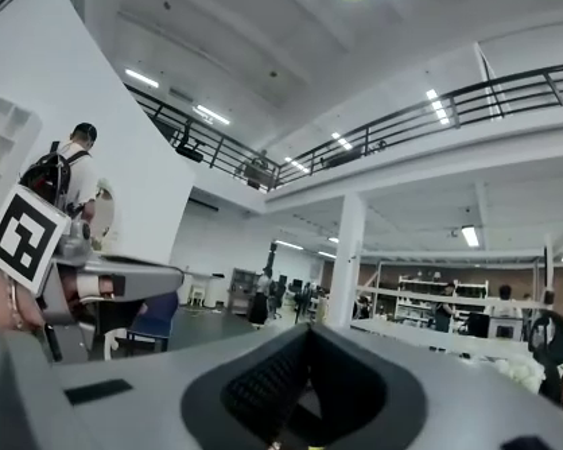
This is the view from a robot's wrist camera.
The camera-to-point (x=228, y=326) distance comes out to 3.47 metres.
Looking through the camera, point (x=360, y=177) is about 2.54 metres away.
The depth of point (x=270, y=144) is 6.27 metres.
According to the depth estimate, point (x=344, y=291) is 2.27 metres from the camera.
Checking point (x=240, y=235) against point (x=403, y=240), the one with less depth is point (x=403, y=240).
